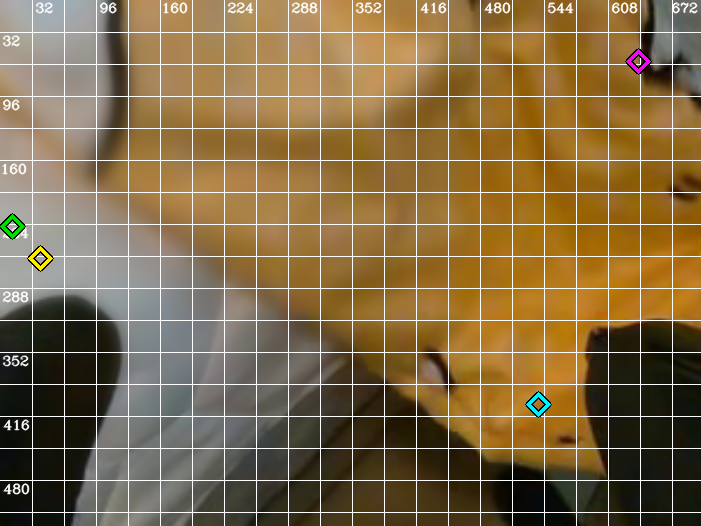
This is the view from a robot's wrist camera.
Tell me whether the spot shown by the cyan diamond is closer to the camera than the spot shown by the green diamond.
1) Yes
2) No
2

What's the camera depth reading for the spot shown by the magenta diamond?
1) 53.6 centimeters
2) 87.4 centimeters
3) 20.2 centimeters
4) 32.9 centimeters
4

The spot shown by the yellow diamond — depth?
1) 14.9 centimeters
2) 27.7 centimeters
2

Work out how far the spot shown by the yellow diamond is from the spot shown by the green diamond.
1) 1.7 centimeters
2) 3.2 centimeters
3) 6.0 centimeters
1

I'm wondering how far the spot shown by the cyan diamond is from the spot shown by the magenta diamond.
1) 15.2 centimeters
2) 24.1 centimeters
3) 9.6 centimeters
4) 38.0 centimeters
1

